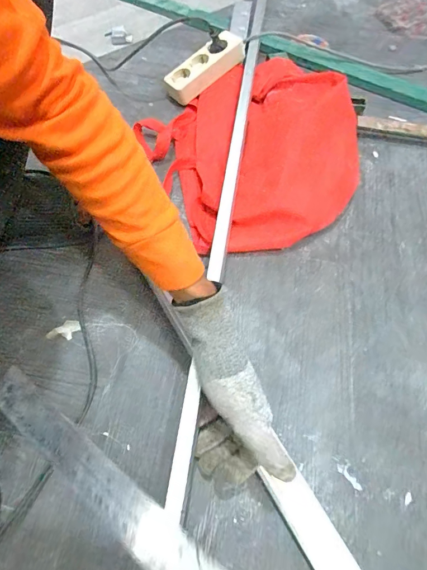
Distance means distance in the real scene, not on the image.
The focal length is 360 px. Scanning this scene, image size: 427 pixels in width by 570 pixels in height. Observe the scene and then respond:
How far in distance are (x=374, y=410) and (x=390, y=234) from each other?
0.824ft

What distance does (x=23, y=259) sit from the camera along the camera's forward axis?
503 mm

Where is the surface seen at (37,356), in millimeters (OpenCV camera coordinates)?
(-236, 89, 465)

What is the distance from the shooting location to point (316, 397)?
0.48m

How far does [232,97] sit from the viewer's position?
2.052 feet

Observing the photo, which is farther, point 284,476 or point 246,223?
point 246,223

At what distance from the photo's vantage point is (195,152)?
56.2 cm

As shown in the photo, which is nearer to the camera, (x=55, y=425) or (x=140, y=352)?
(x=55, y=425)

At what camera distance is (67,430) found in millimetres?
345

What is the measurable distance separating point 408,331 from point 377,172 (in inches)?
10.84

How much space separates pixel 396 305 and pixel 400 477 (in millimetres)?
204

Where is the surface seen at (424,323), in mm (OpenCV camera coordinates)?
(278, 43, 531)

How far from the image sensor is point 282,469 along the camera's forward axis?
330 millimetres

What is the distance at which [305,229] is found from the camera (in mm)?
530

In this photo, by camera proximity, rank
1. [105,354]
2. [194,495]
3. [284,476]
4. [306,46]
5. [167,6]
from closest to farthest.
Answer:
1. [284,476]
2. [194,495]
3. [105,354]
4. [306,46]
5. [167,6]

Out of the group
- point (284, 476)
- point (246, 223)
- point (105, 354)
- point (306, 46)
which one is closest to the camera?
point (284, 476)

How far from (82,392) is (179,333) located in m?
0.14

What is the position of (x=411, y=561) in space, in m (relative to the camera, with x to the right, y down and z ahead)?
(0.195, 0.273, 0.436)

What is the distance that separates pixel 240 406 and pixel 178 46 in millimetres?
749

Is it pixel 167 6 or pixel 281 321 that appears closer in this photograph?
pixel 281 321

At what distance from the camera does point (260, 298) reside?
521 millimetres

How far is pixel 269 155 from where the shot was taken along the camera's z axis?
1.802 feet

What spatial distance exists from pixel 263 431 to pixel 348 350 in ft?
0.72
